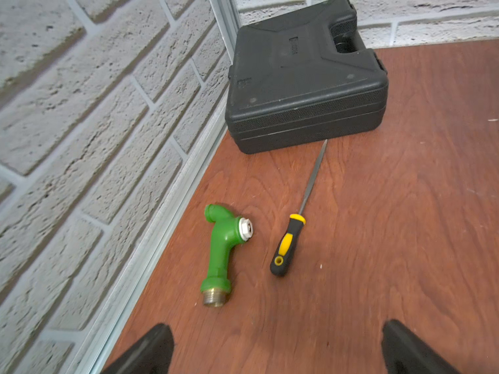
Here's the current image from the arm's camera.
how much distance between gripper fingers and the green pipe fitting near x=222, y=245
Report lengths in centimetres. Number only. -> 14
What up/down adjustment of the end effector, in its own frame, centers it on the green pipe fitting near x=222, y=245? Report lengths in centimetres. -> down by 5
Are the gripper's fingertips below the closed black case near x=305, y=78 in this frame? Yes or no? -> Yes
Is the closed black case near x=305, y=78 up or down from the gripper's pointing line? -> up
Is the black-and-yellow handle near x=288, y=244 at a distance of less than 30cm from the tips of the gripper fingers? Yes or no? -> Yes
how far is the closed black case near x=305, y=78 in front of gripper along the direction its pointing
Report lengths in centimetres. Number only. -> 23
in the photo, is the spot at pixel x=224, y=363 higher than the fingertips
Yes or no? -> No
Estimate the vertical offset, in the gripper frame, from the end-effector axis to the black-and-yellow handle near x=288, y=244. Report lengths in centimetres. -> down by 5
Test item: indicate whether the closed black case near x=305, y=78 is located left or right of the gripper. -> right
